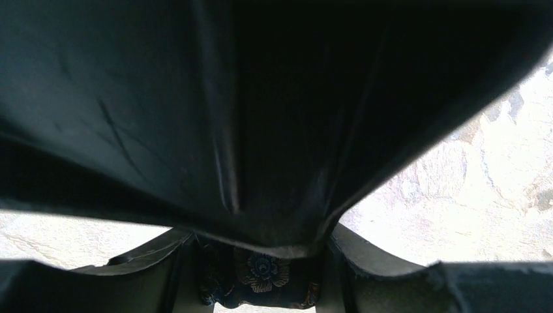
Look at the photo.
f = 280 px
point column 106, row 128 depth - 0.045 m
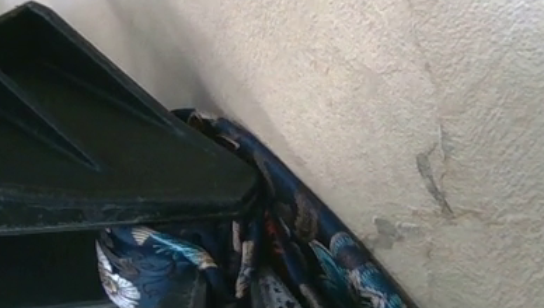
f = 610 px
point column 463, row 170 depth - 0.100 m
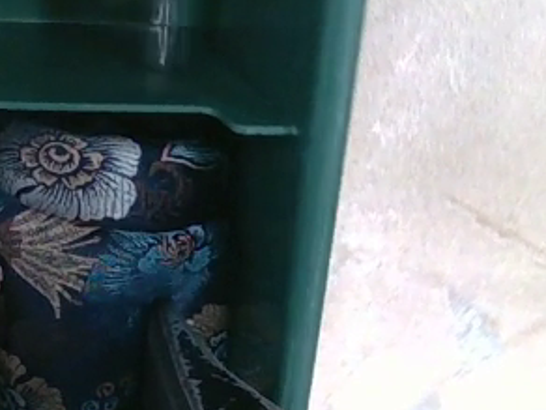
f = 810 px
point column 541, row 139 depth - 0.220 m
